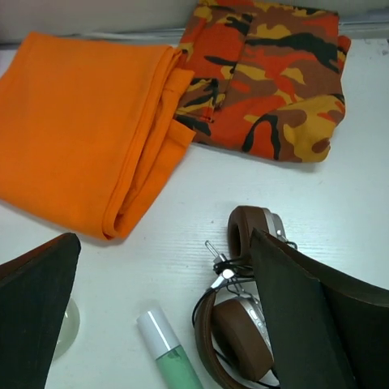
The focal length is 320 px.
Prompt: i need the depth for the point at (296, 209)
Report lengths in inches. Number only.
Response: 16.2

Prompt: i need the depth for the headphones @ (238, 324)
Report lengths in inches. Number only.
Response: 11.4

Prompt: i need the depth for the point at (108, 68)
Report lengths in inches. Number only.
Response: 18.7

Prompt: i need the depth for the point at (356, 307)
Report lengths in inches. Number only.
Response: 2.6

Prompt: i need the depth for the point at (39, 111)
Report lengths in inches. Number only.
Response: 17.7

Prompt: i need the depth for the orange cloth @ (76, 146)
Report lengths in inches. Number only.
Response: 16.6

